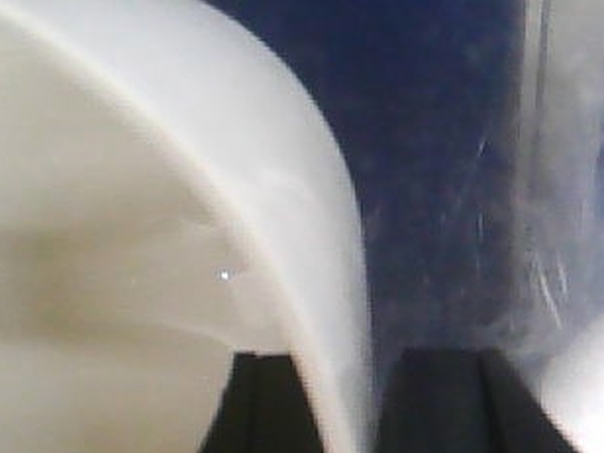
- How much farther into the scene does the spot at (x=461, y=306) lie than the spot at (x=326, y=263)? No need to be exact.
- About 8 inches.
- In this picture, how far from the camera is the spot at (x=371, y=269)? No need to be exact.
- About 13 inches.
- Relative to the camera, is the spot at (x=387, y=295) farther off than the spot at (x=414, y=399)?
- Yes.
